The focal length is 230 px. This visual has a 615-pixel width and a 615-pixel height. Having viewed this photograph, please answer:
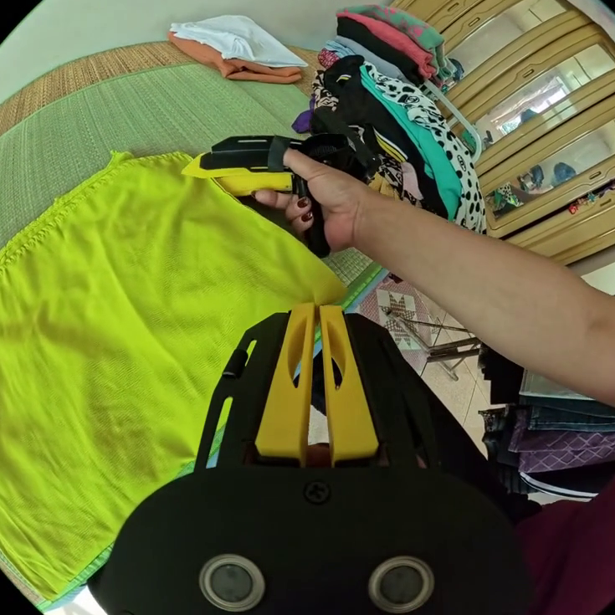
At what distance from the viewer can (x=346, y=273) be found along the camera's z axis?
35.6 cm

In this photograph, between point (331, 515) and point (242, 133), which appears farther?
point (242, 133)

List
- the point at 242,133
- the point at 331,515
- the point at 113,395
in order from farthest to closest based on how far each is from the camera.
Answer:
the point at 242,133
the point at 113,395
the point at 331,515

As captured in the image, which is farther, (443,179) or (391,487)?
(443,179)

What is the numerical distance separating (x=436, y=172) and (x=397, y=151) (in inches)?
3.57

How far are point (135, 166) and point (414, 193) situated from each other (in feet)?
1.642

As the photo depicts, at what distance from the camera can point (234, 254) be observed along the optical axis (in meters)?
0.246

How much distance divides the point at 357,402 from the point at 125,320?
0.234 meters

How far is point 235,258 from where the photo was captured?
24.4 cm

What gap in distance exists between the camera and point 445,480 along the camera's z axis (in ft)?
0.143

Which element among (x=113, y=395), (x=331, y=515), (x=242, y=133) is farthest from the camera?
(x=242, y=133)

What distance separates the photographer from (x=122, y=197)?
0.218 meters

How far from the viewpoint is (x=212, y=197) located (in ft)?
0.856

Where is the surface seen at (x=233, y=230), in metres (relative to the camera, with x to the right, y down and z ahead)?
(-0.085, -0.089, 0.255)

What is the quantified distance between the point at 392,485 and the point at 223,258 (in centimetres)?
24.5

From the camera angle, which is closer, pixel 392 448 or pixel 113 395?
pixel 392 448

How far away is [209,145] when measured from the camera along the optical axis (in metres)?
0.331

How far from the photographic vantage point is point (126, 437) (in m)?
0.161

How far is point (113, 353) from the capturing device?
0.182 metres

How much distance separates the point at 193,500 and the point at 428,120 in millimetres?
606

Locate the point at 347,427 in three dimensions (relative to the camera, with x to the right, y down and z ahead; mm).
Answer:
(12, 37, 66)

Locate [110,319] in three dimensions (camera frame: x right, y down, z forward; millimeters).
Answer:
(-200, 10, 189)

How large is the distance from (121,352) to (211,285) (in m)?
0.115
